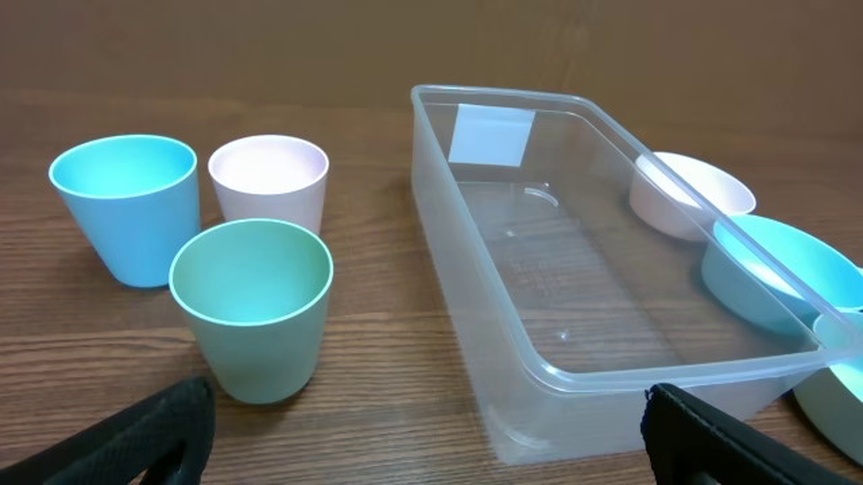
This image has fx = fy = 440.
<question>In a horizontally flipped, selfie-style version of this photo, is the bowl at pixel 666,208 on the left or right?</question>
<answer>left</answer>
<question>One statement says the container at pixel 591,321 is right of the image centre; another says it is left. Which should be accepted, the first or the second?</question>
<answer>the first</answer>
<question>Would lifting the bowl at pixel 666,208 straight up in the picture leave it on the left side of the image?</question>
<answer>no</answer>
